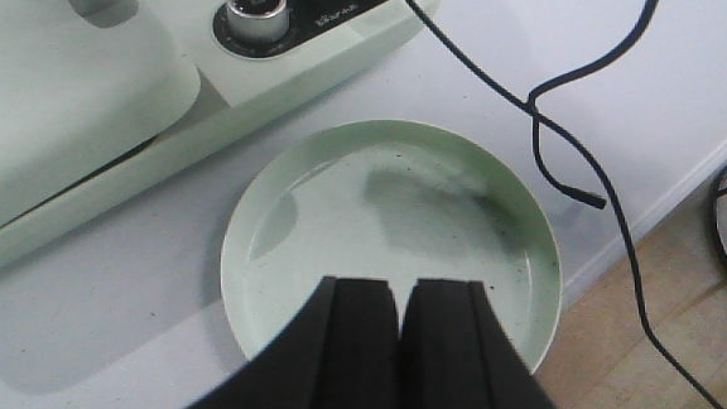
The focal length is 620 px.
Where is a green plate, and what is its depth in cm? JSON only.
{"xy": [395, 201], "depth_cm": 37.6}
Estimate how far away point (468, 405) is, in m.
0.079
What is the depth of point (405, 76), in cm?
43.4
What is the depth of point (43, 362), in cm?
30.9
